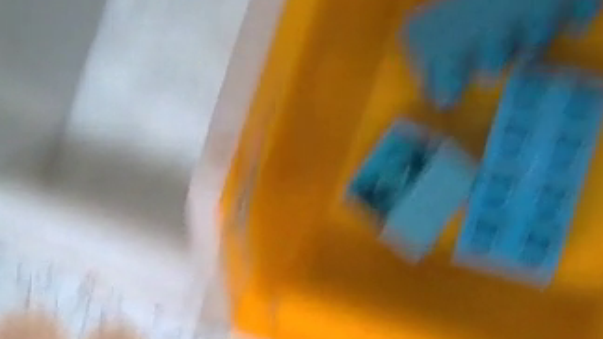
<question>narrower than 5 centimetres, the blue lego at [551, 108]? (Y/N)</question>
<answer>Y</answer>
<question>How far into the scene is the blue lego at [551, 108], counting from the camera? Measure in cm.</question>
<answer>~22.9 centimetres</answer>
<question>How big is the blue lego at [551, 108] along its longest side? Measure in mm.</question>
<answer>~68 millimetres</answer>
